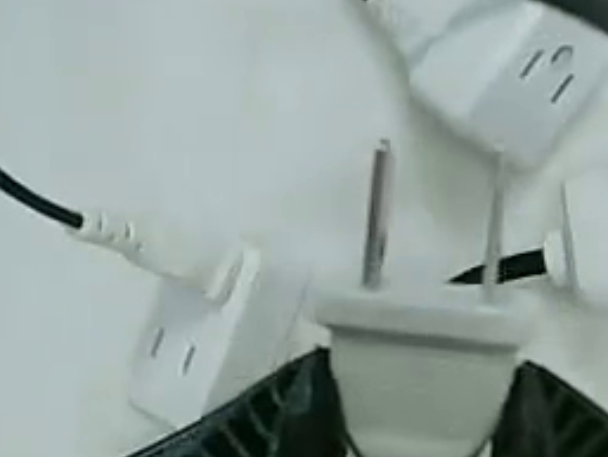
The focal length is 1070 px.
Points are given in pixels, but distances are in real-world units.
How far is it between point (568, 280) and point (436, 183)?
5.1 centimetres

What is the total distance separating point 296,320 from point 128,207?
0.081m

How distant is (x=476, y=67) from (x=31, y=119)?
0.639 feet

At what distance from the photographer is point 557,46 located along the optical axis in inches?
8.19

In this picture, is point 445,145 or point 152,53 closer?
point 445,145

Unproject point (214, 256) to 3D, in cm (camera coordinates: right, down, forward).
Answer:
(-2.0, 0.7, 24.9)

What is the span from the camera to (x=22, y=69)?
37.0cm

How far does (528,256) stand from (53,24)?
0.206 metres

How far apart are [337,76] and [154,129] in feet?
0.224

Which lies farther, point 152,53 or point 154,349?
point 152,53

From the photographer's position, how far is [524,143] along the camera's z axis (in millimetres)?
217

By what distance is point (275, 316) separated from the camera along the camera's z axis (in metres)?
0.257

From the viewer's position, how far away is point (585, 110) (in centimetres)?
22.4

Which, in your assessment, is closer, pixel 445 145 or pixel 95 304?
pixel 445 145

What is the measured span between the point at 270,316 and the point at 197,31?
3.89 inches

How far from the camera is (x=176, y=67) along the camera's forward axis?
0.317m

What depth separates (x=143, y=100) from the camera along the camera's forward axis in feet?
1.064

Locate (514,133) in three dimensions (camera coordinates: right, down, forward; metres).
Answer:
(0.042, -0.019, 0.215)

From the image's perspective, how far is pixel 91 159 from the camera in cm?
33.6

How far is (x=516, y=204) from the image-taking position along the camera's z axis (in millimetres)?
230

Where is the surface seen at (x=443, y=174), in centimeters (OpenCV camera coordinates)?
(3.2, -1.3, 24.6)
